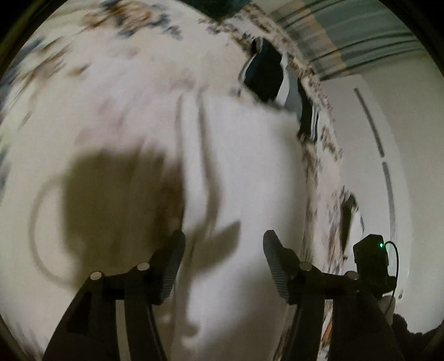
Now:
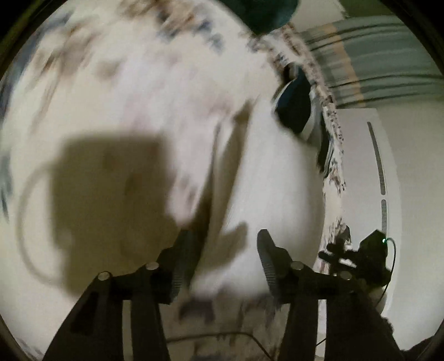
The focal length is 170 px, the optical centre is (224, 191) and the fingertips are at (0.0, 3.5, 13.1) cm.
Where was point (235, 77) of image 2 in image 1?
[197, 56]
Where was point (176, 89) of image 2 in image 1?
[138, 75]
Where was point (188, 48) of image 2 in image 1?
[147, 41]
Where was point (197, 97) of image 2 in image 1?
[159, 79]
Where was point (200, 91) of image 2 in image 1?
[161, 73]
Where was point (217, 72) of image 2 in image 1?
[178, 55]
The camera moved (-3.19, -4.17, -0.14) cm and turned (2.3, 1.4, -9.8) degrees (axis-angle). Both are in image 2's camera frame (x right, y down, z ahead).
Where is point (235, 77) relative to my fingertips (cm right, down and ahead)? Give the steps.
In image 1: (197, 56)
Lens distortion: too large to triangulate
Estimated depth ≈ 24.1 cm
Right of the camera ≈ 1.9 cm
Down from the camera ≈ -19.4 cm
From the fingertips = (right, down, depth) − fingertips = (1.9, -19.4, 24.1) − (0.0, 3.5, 13.1) = (1.9, -22.9, 11.0) cm
Between the fingers? no
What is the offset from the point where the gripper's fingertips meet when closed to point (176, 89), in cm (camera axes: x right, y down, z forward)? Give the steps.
In image 1: (138, 75)
Lens distortion: too large to triangulate
Estimated depth ≈ 16.7 cm
Right of the camera ≈ -5.7 cm
Down from the camera ≈ -12.0 cm
From the fingertips = (right, down, depth) − fingertips = (-5.7, -12.0, 16.7) − (0.0, 3.5, 13.1) = (-5.7, -15.5, 3.6) cm
Between the fingers? no
